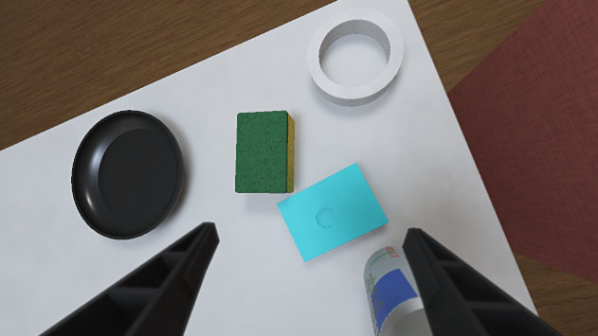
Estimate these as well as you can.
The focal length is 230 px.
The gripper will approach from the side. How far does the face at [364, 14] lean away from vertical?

89°

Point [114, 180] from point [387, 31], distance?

394 mm

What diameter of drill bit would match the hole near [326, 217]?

22 mm

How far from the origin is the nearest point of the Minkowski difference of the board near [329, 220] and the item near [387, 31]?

67 mm

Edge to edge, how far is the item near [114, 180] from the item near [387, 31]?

183 mm

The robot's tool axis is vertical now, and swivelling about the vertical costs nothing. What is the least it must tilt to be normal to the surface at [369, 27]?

90°

